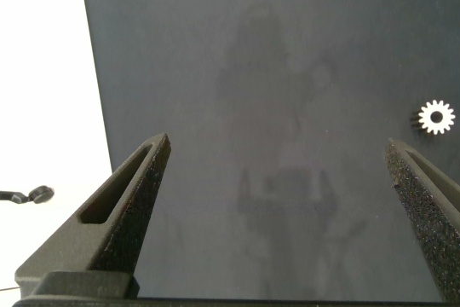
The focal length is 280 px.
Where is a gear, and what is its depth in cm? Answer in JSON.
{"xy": [436, 116], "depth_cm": 35.0}
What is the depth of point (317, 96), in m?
0.387
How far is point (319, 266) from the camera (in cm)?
38.3
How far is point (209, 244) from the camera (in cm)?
40.2
